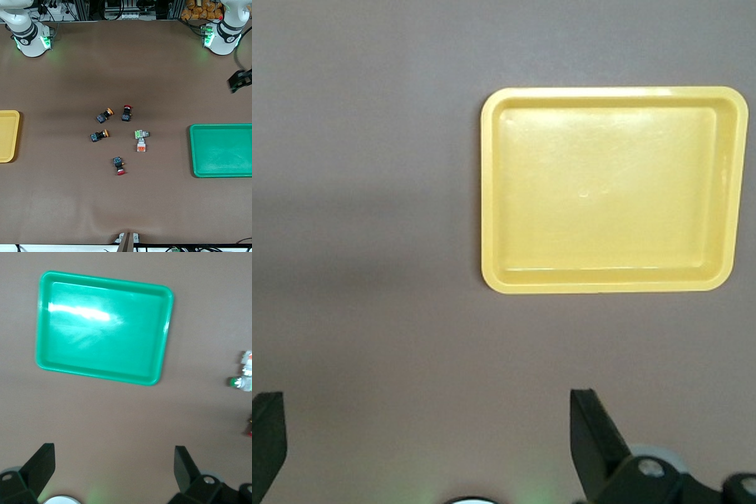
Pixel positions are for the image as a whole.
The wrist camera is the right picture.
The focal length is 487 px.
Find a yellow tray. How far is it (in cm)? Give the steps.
Position in the image: (614, 191)
Opposite edges: (479, 191), (739, 188)
Size in pixels = √((739 − 479)² + (191 − 188)²) = 260 px
Actual size ≈ 33.7 cm
Depth = focal length × actual size ÷ size in pixels = 487 × 33.7 ÷ 260 = 63.1 cm
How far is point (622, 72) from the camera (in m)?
0.615
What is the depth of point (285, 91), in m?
0.617
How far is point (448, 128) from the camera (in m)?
0.628
